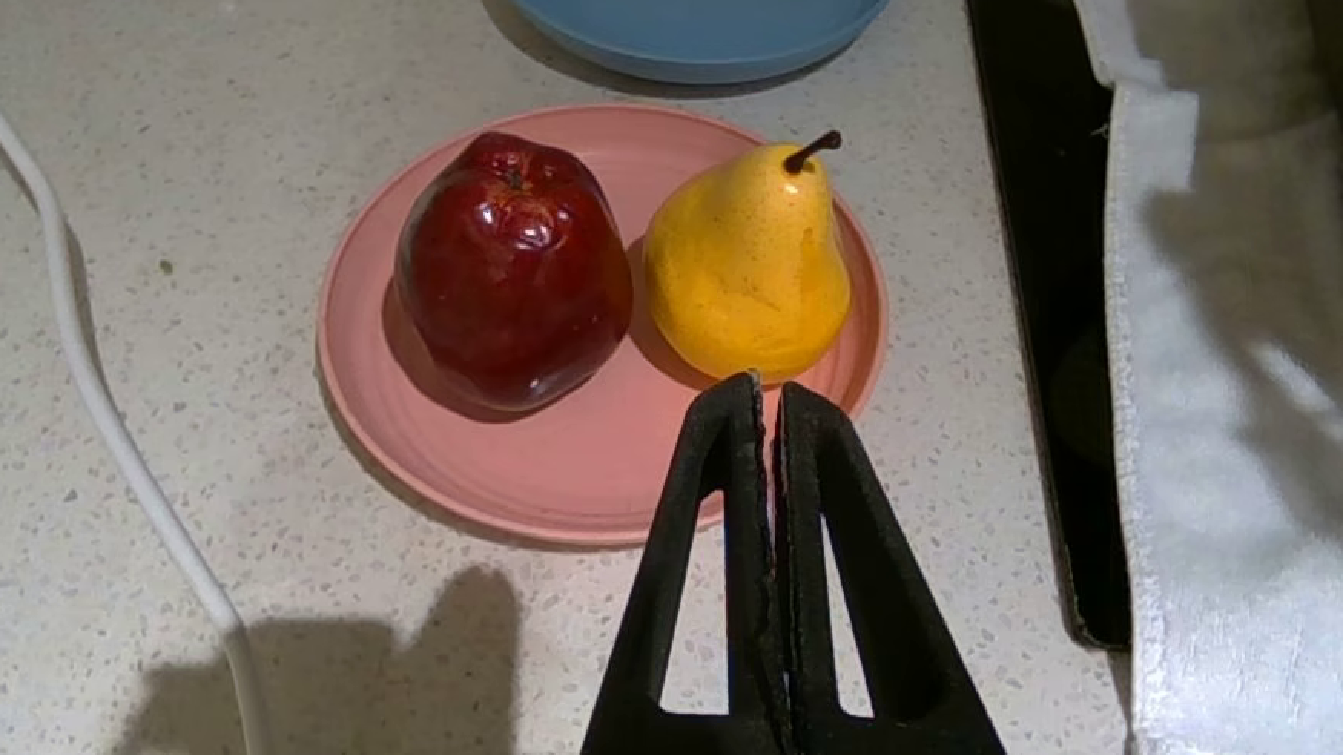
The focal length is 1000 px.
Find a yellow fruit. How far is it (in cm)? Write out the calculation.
Location: (748, 290)
Opposite edges: (646, 268), (840, 253)
Span in pixels = sqrt((840 - 646)^2 + (268 - 253)^2) = 195 px
Real span ≈ 6.3 cm
Depth = focal length * real span / span in pixels = 1000 * 6.3 / 195 = 32.3 cm
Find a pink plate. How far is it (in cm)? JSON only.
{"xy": [550, 474], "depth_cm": 33.5}
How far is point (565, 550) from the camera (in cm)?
32.6
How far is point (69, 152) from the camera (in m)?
0.41
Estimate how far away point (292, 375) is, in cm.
36.0
